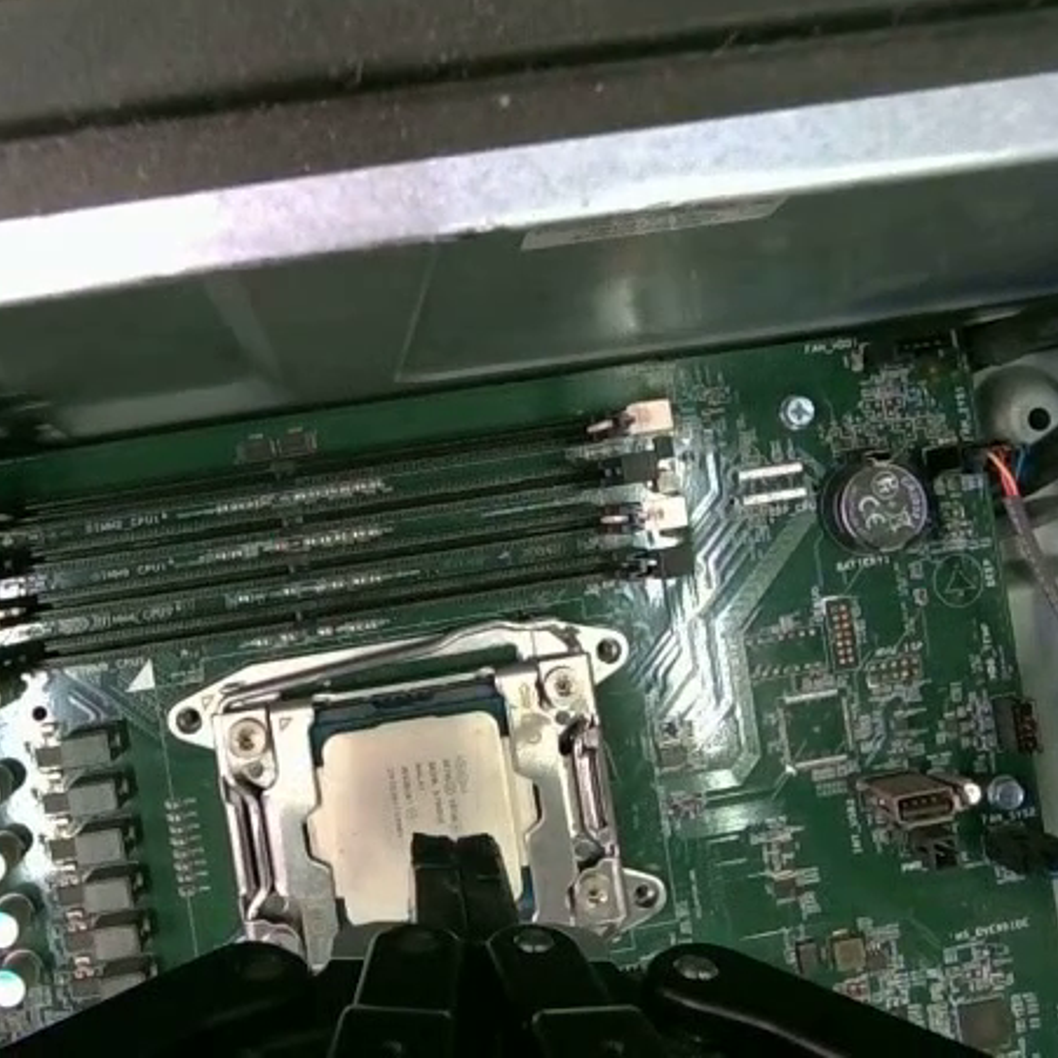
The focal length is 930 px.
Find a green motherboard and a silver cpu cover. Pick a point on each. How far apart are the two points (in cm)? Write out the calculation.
Green motherboard: at (815, 672), depth ≈ 21.2 cm
Silver cpu cover: at (350, 751), depth ≈ 19.8 cm
Difference across the image ≈ 10.7 cm
Depth difference = 21.2 − 19.8 = 1.4 cm
Distance = √(difference across the image² + depth difference²) = √(10.7² + 1.4²) = 10.8 cm
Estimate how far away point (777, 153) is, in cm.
6.0
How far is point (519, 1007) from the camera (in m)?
0.098
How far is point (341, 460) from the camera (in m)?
0.206
